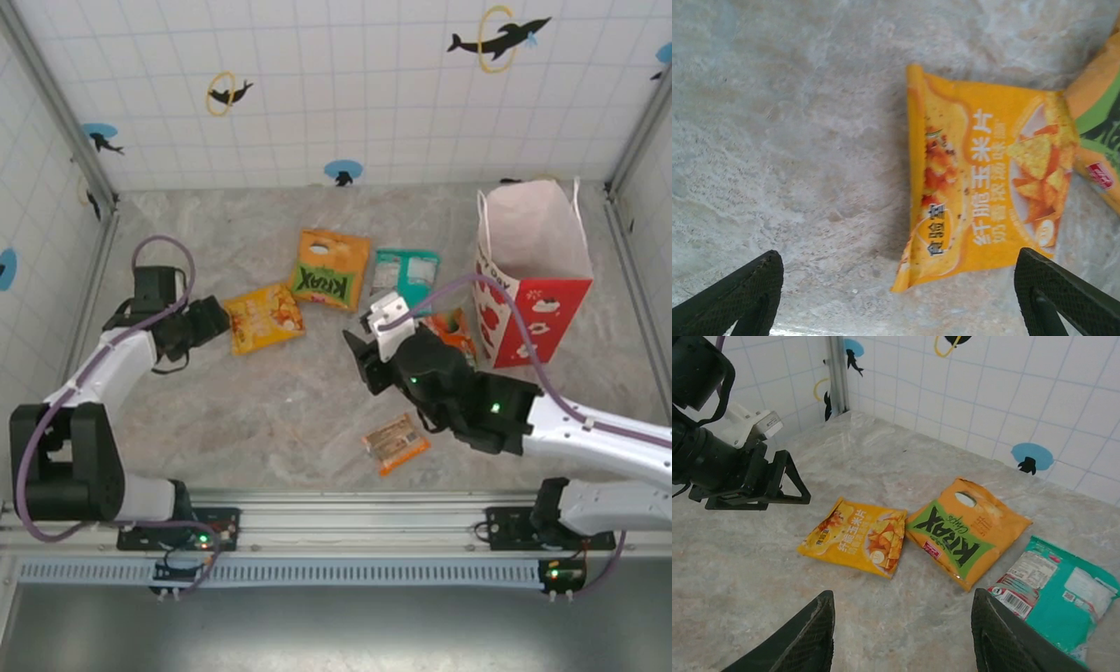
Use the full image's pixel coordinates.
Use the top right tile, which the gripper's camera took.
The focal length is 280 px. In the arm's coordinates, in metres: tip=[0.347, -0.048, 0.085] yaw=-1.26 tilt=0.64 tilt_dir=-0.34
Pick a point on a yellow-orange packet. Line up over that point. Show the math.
Yellow-orange packet: pixel (980, 209)
Spot straight below the gripper: (846, 225)
Offset right in the picture ≈ 0.085 m
Offset up in the picture ≈ 0.006 m
Picture right, in the arm's axes = (cos(yaw), sin(yaw)) = (cos(-1.26), sin(-1.26)) = (0.306, -0.952)
Picture up, in the arm's axes = (-sin(yaw), cos(yaw)) = (0.952, 0.306)
Move = offset right * picture right + offset up * picture up = 0.085 * (0.306, -0.952) + 0.006 * (0.952, 0.306) = (0.032, -0.079) m
Goal = tip + move = (0.347, -0.048) + (0.032, -0.079) = (0.379, -0.127) m
Length of the move = sqrt(0.032^2 + (-0.079)^2) = 0.085 m
Lined up before moving (within 0.02 m)? 0.085 >= 0.02, so no
